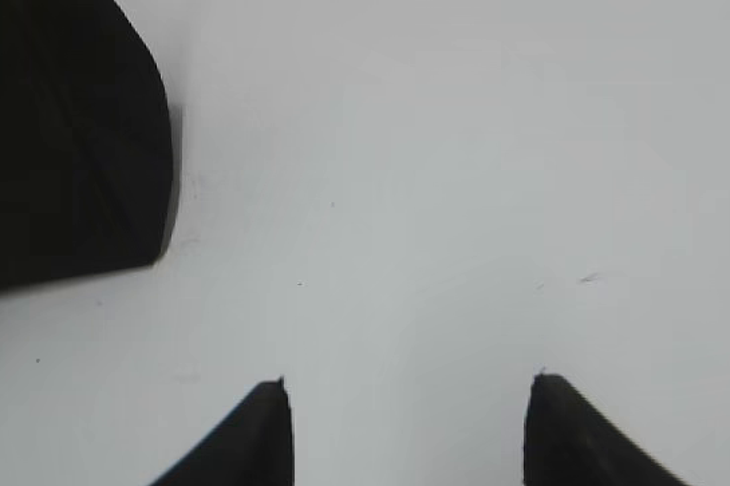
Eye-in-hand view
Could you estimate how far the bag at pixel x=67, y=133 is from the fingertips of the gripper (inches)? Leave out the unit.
11.7

